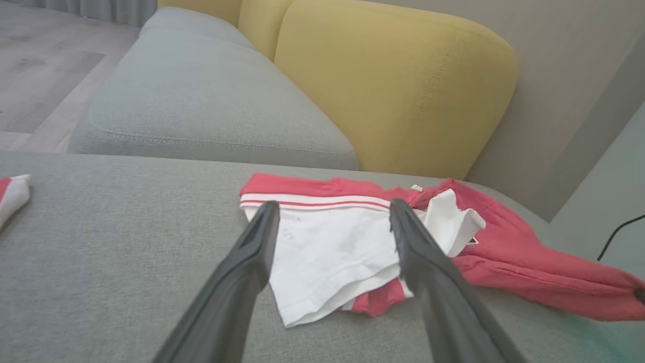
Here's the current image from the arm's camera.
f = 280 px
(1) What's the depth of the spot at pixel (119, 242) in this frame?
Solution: Close to 21.9 cm.
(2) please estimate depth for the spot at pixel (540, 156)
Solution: Somewhere near 64.4 cm.
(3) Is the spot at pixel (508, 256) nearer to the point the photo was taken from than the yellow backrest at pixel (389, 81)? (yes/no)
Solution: yes
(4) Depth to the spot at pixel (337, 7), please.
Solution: The spot at pixel (337, 7) sits about 96.5 cm away.
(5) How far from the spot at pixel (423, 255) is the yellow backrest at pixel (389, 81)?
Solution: Estimated: 65.7 cm.
